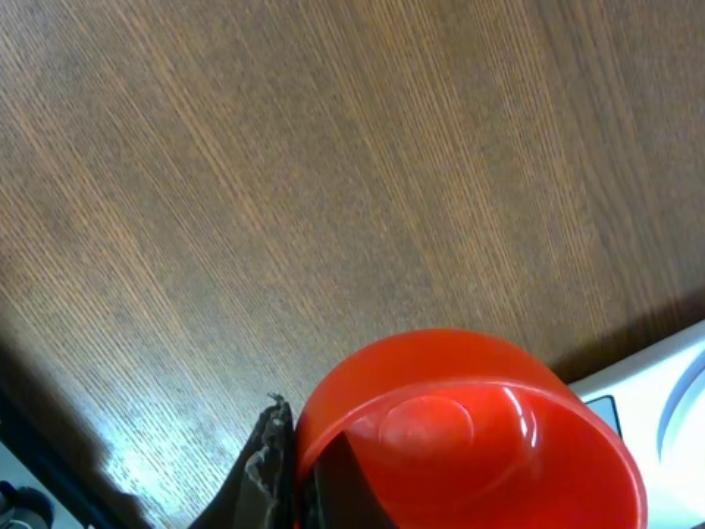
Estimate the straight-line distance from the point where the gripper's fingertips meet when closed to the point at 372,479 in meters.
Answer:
0.021

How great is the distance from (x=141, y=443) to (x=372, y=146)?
0.656 ft

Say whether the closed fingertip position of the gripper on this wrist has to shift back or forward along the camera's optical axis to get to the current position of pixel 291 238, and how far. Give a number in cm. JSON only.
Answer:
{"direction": "forward", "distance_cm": 14.3}

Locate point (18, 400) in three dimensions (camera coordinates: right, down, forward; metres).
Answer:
(-0.170, 0.069, 0.226)

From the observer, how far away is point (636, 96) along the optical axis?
26.2cm

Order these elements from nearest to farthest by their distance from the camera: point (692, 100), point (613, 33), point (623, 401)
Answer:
point (613, 33)
point (692, 100)
point (623, 401)

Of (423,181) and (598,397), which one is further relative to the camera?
(598,397)

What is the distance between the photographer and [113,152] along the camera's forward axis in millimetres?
204

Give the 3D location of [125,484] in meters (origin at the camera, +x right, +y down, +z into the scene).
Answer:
(-0.128, 0.124, 0.257)

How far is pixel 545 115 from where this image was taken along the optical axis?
0.252m

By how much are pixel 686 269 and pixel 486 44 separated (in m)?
0.192

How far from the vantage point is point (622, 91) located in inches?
10.17

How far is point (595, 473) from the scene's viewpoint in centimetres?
9.3

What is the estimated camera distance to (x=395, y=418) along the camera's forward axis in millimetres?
99

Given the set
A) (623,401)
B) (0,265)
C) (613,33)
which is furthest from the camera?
(623,401)

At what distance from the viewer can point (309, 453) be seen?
72 millimetres

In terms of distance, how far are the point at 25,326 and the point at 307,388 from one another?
0.484ft

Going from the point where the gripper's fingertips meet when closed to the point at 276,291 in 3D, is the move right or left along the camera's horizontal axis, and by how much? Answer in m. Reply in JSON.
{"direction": "left", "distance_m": 0.030}

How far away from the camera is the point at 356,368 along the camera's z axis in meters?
0.087

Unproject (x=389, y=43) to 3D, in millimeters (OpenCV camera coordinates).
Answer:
(17, -101, 220)

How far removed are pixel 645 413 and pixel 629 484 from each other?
255 mm

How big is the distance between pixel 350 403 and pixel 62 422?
0.228 metres

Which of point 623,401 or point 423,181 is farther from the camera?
point 623,401

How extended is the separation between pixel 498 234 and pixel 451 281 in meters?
0.036

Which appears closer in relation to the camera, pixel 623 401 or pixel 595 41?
pixel 595 41

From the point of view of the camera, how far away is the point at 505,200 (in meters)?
0.261

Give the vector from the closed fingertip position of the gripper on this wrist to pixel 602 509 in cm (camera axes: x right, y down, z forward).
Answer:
(5.7, 1.3, 0.0)
